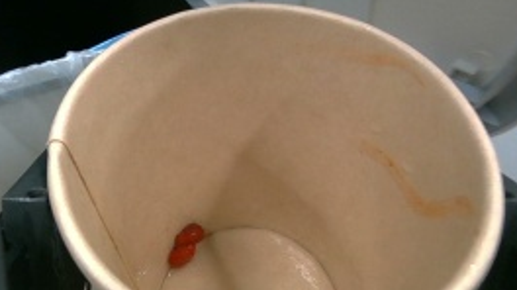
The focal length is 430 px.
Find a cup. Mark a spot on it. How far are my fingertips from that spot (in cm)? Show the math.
Where the fingertips would meet: pixel (242, 144), depth ≈ 11.2 cm
Cup: pixel (275, 179), depth ≈ 14.6 cm
Forward = object depth − fingertip depth = 14.6 − 11.2 = 3.4 cm
Right of the fingertips ≈ 1.4 cm
Down from the fingertips ≈ 1.4 cm
Distance = √(forward² + right² + down²) = √(3.4² + 1.4² + 1.4²) = 3.9 cm
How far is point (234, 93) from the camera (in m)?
0.118
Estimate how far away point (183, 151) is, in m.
0.128
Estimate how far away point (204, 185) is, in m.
0.148
